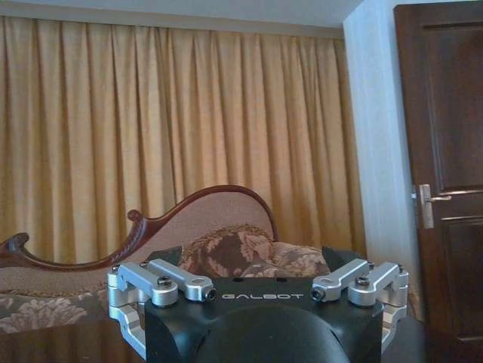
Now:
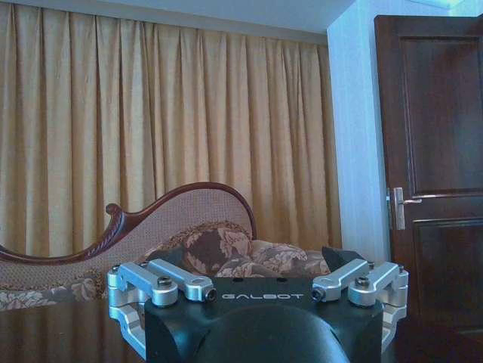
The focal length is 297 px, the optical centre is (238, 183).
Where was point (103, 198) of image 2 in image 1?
[125, 204]
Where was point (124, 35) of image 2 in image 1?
[139, 42]
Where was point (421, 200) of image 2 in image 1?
[450, 196]
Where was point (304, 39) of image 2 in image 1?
[319, 34]
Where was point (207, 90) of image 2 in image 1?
[222, 92]
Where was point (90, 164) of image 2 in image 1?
[111, 171]
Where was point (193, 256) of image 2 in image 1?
[214, 261]
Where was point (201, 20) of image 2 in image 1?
[214, 21]
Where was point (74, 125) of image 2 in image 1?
[94, 133]
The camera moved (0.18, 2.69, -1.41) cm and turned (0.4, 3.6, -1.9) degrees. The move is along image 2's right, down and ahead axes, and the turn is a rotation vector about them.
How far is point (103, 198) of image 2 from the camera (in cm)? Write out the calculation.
Same point in image 1: (125, 204)
Lens distortion: small
With the camera's turn undone = (125, 204) rotated by (-0.4, -3.6, 1.9) degrees = (102, 202)
Disparity in y = 202 - 198 = 4 px, too small to triangulate
Depth ≈ 207.5 cm
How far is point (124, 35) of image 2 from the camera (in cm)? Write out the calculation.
Same point in image 1: (139, 42)
Lens distortion: small
With the camera's turn undone = (139, 42) rotated by (-0.4, -3.6, 1.9) degrees = (123, 38)
Disparity in y = 38 - 35 = 3 px, too small to triangulate
Depth ≈ 217.9 cm
